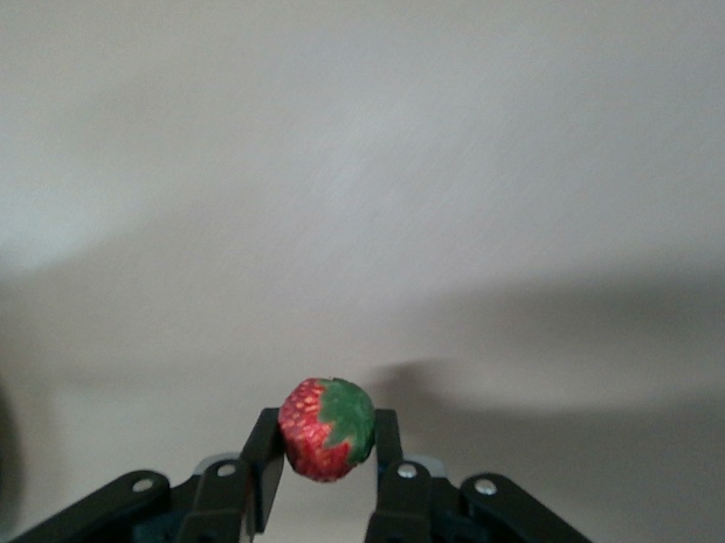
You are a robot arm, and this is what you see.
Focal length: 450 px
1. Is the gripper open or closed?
The gripper is partly closed, with its fingers on either side of an object.
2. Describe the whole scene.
A black two-fingered gripper holds a red strawberry with a green top between its fingertips. Behind it is a plain, pale grey surface with soft shadows and patches of light. Nothing else stands out in the view.
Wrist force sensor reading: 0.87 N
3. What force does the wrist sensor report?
The wrist sensor reports 0.87 N.
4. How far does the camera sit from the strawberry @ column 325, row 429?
13.9 cm
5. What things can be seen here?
A strawberry, black gripper fingers and a pale background surface.
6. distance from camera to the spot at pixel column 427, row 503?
10.5 cm
